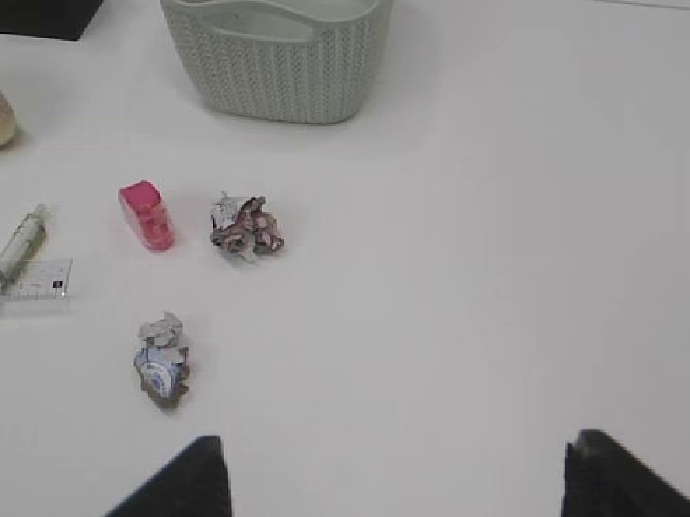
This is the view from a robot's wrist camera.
For the slowest grab of the small pink plastic pencil sharpener located at (x=144, y=210), should the gripper parked at the left or right edge of the picture be used? right
From the camera's view, if a tape measure were pulled out from the ruler located at (x=42, y=280) to reach the gripper, which way would it extend, left or right? right
In a per-half count of items, which half's total, right or left, does the small pink plastic pencil sharpener located at (x=144, y=210) not add to? right
